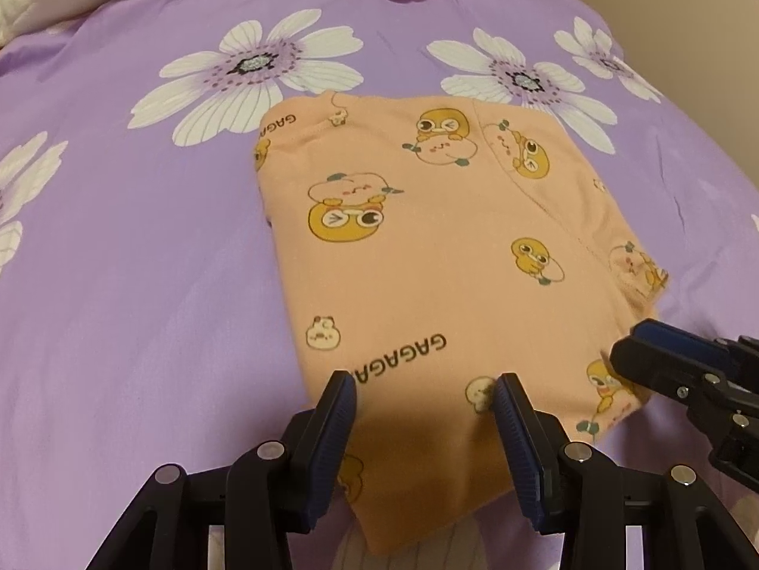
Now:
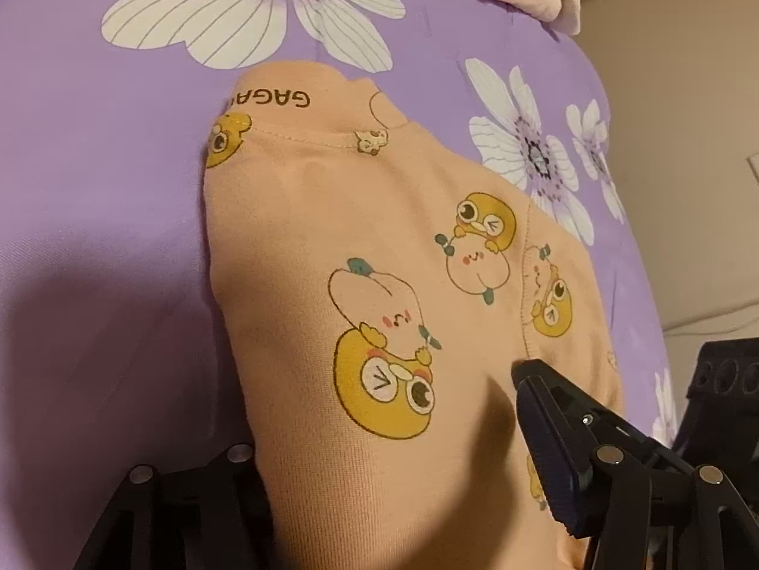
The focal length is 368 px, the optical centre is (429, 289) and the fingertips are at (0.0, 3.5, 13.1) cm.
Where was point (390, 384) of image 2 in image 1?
[341, 218]
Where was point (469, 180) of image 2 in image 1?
[419, 107]
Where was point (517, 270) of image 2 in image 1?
[483, 143]
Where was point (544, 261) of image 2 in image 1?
[505, 131]
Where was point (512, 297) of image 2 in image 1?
[488, 160]
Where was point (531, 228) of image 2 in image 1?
[480, 114]
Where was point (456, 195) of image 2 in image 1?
[413, 120]
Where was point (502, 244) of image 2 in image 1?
[463, 133]
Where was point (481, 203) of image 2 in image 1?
[434, 116]
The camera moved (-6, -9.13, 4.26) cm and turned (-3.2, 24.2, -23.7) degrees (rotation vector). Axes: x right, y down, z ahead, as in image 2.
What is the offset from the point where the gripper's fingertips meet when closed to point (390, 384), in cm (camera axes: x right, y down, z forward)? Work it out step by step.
Match in image 1: (341, 218)
Lens distortion: small
With the camera's turn undone = (341, 218) rotated by (3.2, -24.2, 23.7) degrees = (201, 108)
Shift in y = 108 - 384 = -276 px
Pixels from centre = 108 - 289 = -181 px
Depth = (focal length × move down - pixels from centre × move ahead) / shift = (368 × (-9.13) - (-181) × 4.26) / (-276) = (-3359.84 - (-771.06)) / (-276) = -2588.78 / (-276) = 9.4 cm
Right of the camera = (x - centre x) × depth / focal length = (390 - 429) × 9.4 / 368 = -1.0 cm
Down from the camera = (y - centre y) × depth / focal length = (384 - 289) × 9.4 / 368 = 2.4 cm
From the fingertips = (right, down, depth) - fingertips = (-1.0, 2.4, 9.4) - (0.0, 3.5, 13.1) = (-1.0, -1.1, -3.7) cm
Between the fingers? no
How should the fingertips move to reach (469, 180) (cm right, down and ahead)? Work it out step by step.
Match in image 1: (419, 107)
Lens distortion: too large to triangulate
Estimated depth ≈ 16.1 cm
Right of the camera = (x - centre x) × depth / focal length = (469 - 429) × 16.1 / 368 = 1.8 cm
Down from the camera = (y - centre y) × depth / focal length = (180 - 289) × 16.1 / 368 = -4.8 cm
From the fingertips = (right, down, depth) - fingertips = (1.8, -4.8, 16.1) - (0.0, 3.5, 13.1) = (1.8, -8.3, 3.0) cm
Between the fingers? no
